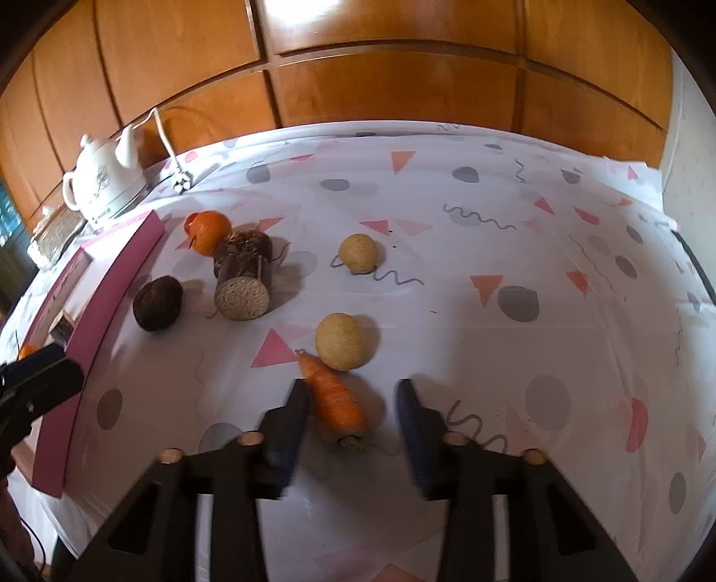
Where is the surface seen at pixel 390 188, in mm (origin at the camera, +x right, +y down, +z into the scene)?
(38, -122, 252)

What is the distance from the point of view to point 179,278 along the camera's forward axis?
20.0 centimetres

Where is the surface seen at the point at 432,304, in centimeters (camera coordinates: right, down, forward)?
(4.8, -0.5, 16.1)

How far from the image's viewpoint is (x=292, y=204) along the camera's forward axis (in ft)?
0.825

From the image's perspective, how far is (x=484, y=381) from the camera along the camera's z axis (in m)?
0.126

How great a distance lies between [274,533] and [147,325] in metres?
0.156

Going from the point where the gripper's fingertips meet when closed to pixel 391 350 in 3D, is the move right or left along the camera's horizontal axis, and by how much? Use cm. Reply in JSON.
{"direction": "right", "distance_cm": 2.0}

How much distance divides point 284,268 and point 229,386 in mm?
95

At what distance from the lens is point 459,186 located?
0.246 meters

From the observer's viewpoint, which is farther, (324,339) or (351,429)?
(324,339)

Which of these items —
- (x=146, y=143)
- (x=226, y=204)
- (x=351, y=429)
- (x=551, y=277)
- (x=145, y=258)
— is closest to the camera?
(x=351, y=429)

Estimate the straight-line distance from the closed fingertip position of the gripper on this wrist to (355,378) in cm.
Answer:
0.7

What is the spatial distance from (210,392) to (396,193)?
0.754 feet

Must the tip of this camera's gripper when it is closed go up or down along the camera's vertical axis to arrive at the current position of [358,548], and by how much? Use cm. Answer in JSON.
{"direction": "down", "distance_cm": 6.0}

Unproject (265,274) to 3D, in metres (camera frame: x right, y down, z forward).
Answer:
(-0.052, -0.023, 0.160)

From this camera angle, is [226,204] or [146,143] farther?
[146,143]

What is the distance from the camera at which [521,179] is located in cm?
23.9

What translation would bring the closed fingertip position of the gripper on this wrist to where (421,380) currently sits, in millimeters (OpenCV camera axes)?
(33, -3, 2)

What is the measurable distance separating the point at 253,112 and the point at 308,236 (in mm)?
339

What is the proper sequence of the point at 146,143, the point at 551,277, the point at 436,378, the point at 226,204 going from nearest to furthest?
the point at 436,378 < the point at 551,277 < the point at 226,204 < the point at 146,143

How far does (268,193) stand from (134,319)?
0.619ft

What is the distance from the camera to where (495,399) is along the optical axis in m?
0.119

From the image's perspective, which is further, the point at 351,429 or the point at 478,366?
the point at 478,366

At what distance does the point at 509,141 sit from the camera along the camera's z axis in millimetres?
311

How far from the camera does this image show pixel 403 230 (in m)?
0.210

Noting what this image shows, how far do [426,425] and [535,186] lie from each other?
0.298 m

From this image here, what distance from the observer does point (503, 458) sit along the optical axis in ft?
0.213
